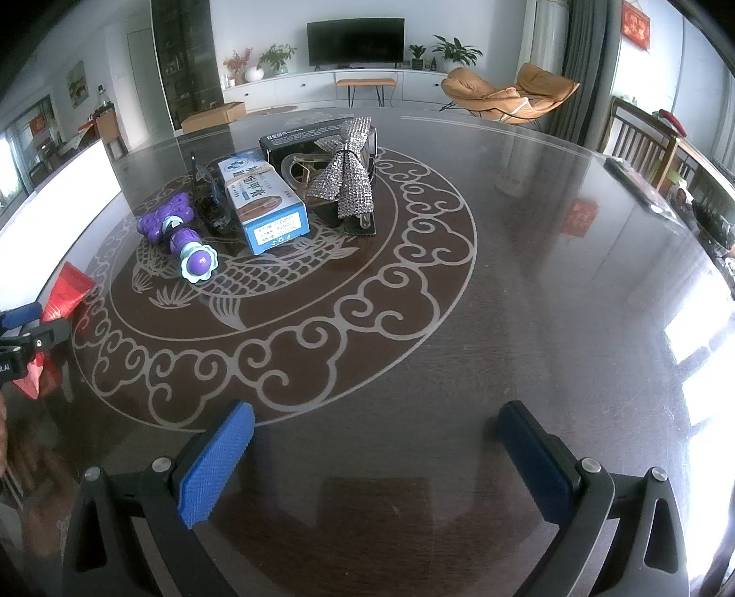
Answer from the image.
How far is the blue-and-white box at [263, 202] from where the picture was taken, in cm? Round it.
=> 17
Estimate the camera's range to the black box at [302, 141]. Measure in cm. Round it.
=> 21
Of the surface at [531, 454] and the surface at [219, 331], which one is farther from the camera?
=> surface at [219, 331]
Please determine whether the surface at [227, 233] is closer to the camera than the sequinned bow at [348, 174]. (yes/no)
=> no
